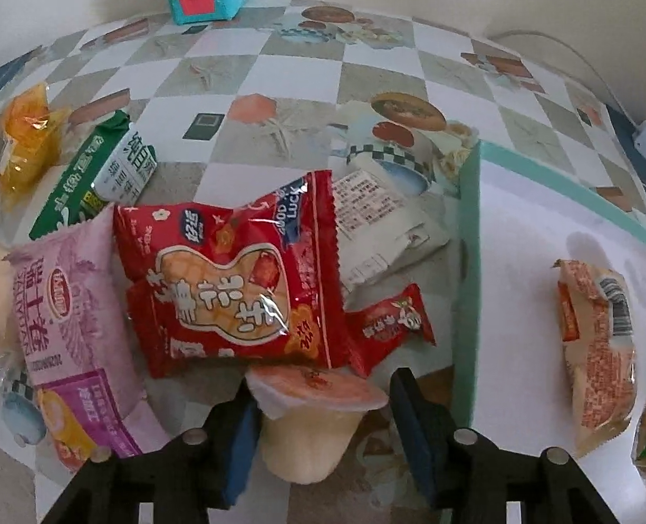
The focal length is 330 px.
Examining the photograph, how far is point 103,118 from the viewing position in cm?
18.2

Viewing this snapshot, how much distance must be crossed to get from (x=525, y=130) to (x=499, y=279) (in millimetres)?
157

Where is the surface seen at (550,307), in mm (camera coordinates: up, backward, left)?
(-22, -146, -127)

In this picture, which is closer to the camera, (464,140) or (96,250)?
(96,250)

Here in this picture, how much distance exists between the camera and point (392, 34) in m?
0.256

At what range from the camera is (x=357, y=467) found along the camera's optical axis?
4.36 inches

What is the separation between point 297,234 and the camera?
109 mm

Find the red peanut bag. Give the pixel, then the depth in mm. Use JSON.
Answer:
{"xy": [238, 279], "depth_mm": 102}

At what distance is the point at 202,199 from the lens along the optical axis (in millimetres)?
156

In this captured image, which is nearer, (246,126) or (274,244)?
(274,244)

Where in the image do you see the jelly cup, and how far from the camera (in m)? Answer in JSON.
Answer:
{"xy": [312, 422], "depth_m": 0.087}

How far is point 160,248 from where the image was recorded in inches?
3.88

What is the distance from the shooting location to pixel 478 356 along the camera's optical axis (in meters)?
0.103

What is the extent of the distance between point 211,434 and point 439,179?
17.0 centimetres

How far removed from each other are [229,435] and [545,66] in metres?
0.482

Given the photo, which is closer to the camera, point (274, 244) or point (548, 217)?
point (274, 244)

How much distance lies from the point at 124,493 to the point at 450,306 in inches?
5.78

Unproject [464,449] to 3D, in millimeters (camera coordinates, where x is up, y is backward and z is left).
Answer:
(-46, -65, -36)

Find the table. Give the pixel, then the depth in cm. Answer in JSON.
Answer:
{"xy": [243, 63], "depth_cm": 21.2}

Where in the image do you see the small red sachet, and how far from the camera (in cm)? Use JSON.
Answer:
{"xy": [388, 327], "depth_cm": 12.3}

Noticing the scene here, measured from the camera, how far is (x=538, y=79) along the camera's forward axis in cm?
26.5
